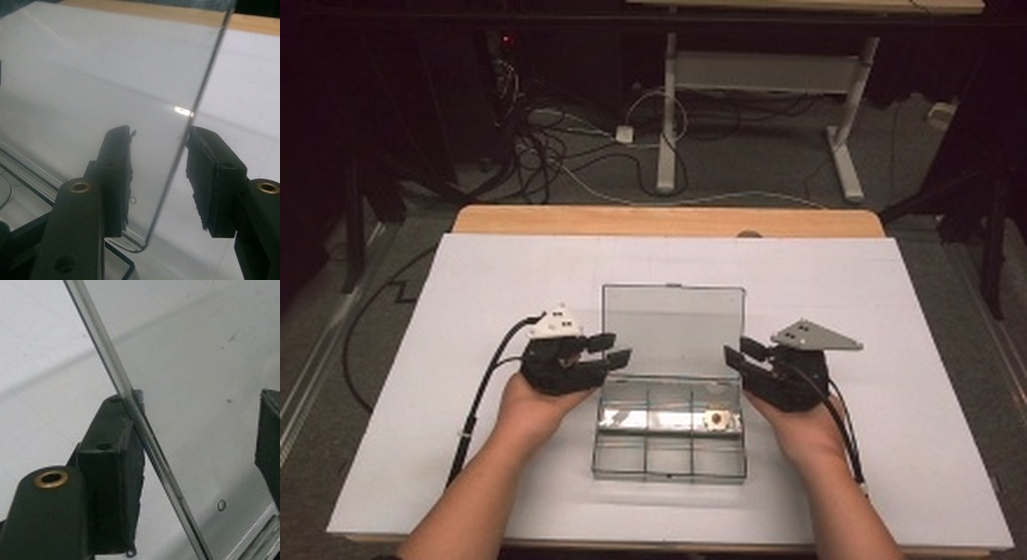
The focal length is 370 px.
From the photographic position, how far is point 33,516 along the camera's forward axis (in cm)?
6.6

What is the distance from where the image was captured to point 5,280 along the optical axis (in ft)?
0.879

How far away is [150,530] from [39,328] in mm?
148

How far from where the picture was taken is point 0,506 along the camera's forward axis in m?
0.154

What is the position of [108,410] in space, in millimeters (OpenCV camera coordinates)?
(-8, -2, 97)

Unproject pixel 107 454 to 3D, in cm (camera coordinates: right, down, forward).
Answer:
(-0.7, 0.7, 7.7)

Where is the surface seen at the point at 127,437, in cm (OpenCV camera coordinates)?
(-0.3, 0.4, 8.4)

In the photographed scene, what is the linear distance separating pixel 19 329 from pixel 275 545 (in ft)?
0.634

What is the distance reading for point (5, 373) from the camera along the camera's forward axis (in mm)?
207

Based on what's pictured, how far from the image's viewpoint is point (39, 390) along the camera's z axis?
201mm

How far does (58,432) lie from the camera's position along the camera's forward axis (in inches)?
7.18

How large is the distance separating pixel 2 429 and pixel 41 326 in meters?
0.084

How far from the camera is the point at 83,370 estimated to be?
214mm

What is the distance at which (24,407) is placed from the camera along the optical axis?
191 millimetres

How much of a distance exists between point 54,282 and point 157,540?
20.3 centimetres

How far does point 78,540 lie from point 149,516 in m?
0.099

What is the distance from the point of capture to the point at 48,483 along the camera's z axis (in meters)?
0.075
